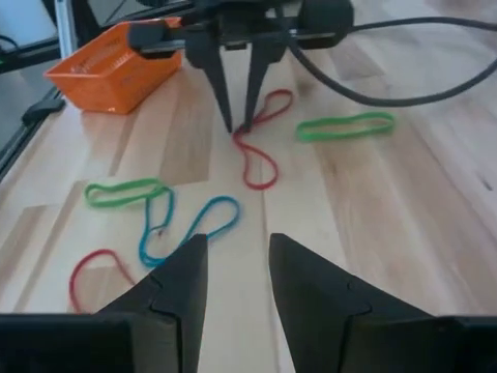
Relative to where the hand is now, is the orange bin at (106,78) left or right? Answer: Left
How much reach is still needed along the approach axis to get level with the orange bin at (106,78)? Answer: 0.270 meters
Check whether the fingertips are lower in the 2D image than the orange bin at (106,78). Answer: Yes
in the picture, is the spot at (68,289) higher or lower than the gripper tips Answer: Lower
